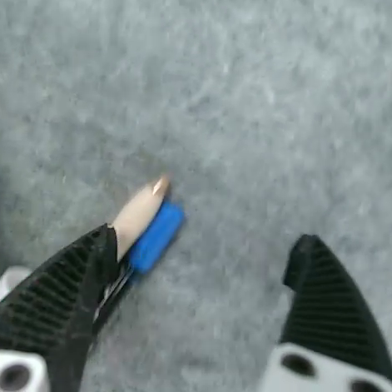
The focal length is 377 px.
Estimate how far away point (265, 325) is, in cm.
15.0
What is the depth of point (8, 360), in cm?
7.5
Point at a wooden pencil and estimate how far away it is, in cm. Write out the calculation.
Pixel: (141, 207)
Endpoints: (125, 204), (149, 222)
Apparent size = sqrt((149 - 125)^2 + (222 - 204)^2) = 30 px
True size: about 1.1 cm
Distance from the camera = focal length * true size / apparent size = 377 * 1.1 / 30 = 13.8 cm
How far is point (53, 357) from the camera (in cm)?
8.0
